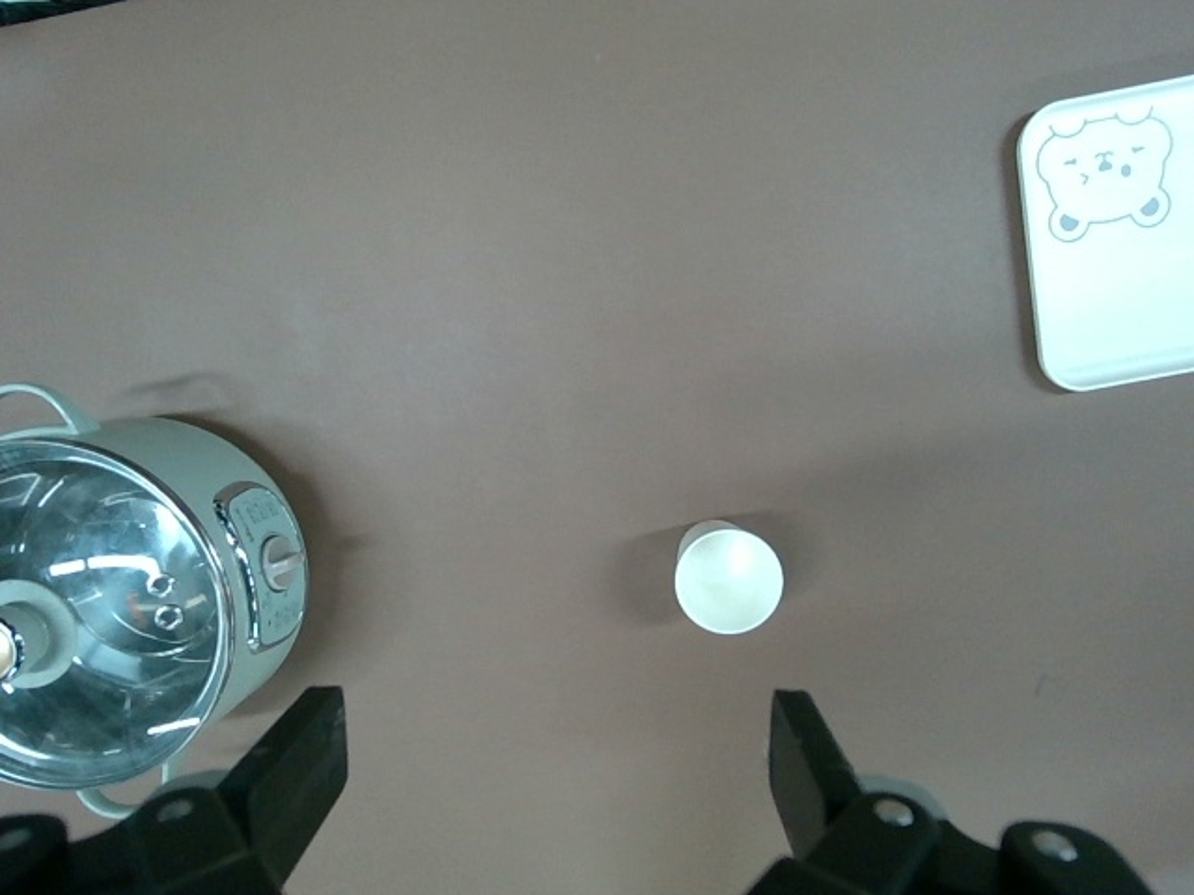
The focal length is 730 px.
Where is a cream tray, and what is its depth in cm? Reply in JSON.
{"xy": [1122, 299], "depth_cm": 56.5}
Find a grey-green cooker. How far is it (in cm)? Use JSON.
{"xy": [131, 597], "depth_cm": 53.1}
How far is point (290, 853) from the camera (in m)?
0.128
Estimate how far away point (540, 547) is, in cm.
60.0
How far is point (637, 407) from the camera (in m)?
0.585
